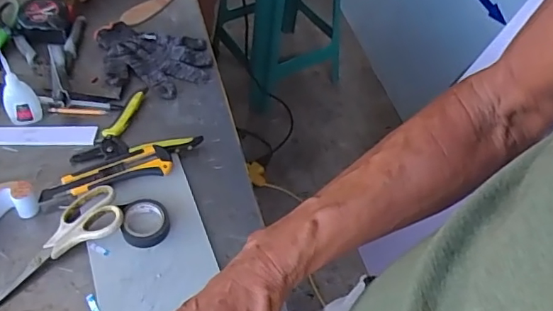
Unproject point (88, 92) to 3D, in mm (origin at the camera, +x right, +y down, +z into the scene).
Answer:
(-282, -95, 742)

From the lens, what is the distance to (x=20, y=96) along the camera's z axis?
667mm

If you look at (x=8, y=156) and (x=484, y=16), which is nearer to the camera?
(x=8, y=156)

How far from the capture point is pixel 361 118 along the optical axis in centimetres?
185.5

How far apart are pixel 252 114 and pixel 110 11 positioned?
2.982 ft

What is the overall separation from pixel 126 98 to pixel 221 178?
0.20m

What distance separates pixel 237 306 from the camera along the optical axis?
0.35 metres

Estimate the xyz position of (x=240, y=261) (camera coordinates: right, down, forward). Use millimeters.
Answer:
(-27, 79, 377)

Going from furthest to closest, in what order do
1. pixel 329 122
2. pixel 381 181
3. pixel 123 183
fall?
pixel 329 122, pixel 123 183, pixel 381 181

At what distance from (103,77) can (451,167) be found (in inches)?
21.60

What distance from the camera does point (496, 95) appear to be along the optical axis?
395mm

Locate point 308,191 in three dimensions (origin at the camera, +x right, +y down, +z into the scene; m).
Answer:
(0.099, 0.113, 1.601)

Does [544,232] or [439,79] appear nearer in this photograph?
[544,232]

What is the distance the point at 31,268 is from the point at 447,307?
1.486 feet

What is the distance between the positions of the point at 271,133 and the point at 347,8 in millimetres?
529

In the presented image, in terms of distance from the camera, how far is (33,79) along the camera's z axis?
2.363ft

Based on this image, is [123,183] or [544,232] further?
[123,183]

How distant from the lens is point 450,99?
1.352 feet

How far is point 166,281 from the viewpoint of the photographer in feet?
1.85

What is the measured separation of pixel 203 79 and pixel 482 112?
0.47 m

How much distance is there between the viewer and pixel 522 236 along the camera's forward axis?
0.25 metres

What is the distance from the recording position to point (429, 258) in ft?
1.03

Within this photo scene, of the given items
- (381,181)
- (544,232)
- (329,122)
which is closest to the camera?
(544,232)
